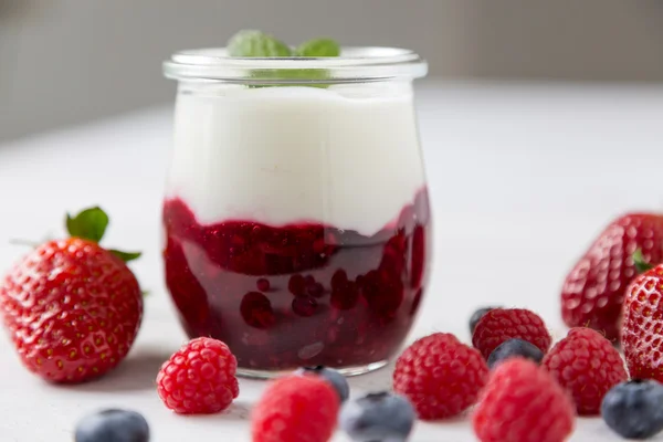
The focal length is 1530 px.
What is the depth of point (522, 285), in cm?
50.3
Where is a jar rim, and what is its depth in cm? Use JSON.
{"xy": [312, 66], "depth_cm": 37.6}
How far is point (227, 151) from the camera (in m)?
0.38
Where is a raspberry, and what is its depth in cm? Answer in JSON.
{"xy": [440, 376], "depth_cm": 36.0}
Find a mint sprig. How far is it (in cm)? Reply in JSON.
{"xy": [281, 49], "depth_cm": 39.5}
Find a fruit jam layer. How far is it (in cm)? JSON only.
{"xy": [298, 285], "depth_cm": 38.2}
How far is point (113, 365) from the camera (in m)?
0.40
